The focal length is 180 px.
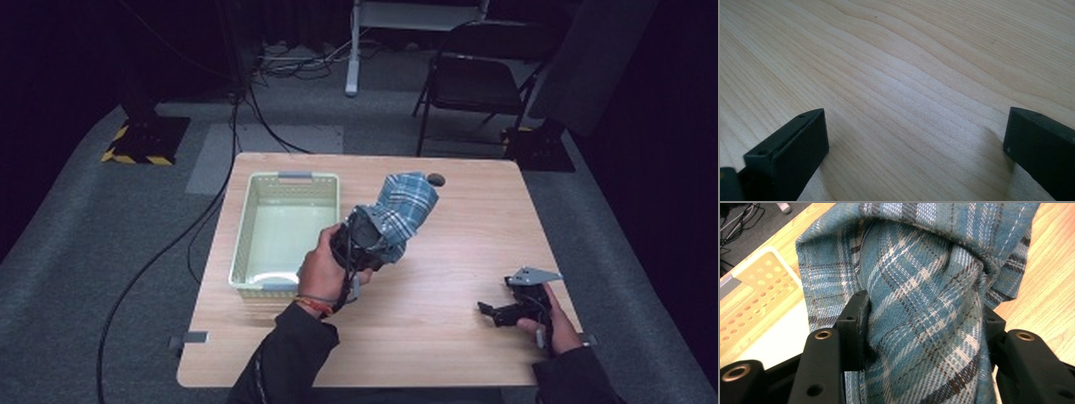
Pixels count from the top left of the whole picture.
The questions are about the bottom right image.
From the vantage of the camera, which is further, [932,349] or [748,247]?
[748,247]

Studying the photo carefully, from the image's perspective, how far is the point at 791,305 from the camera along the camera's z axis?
0.302 metres

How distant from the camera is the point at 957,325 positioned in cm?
7.2

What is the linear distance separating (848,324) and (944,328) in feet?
0.130

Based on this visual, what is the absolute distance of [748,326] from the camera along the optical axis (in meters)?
0.296

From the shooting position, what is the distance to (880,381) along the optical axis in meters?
0.078

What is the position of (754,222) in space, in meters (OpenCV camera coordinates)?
(-1.295, -0.730, 1.625)

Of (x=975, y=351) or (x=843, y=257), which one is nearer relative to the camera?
(x=975, y=351)

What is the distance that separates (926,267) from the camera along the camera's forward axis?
0.080 m

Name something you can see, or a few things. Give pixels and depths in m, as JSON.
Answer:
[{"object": "basket", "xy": [757, 282], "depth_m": 0.268}, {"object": "cloth", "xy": [921, 296], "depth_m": 0.077}]

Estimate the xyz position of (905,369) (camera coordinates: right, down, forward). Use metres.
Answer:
(0.003, 0.025, 0.070)

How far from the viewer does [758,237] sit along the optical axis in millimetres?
1547

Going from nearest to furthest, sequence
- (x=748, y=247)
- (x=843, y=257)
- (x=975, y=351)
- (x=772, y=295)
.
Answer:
(x=975, y=351)
(x=843, y=257)
(x=772, y=295)
(x=748, y=247)

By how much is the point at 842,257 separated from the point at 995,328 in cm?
9.6

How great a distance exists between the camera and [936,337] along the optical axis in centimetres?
6.9

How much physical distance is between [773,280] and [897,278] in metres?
0.277

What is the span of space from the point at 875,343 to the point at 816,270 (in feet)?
0.226

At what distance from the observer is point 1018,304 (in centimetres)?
25.4
